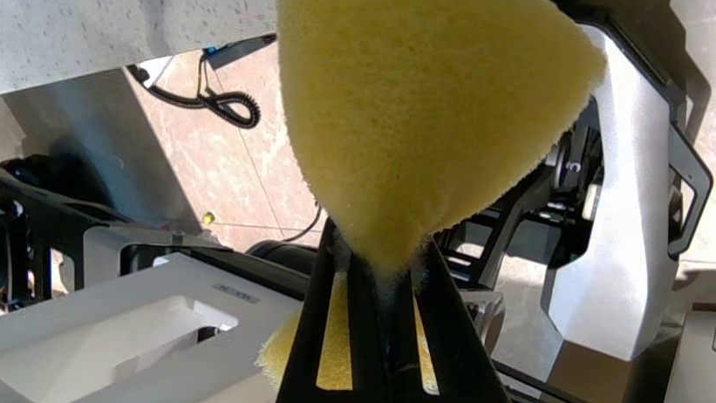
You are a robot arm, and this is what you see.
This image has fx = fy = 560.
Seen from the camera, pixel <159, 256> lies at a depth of 47 cm.
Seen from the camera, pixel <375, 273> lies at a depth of 10 cm.
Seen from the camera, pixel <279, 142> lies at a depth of 156 cm.
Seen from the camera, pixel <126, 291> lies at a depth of 38 cm.
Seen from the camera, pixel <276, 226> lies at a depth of 175 cm.
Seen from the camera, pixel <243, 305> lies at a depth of 39 cm.
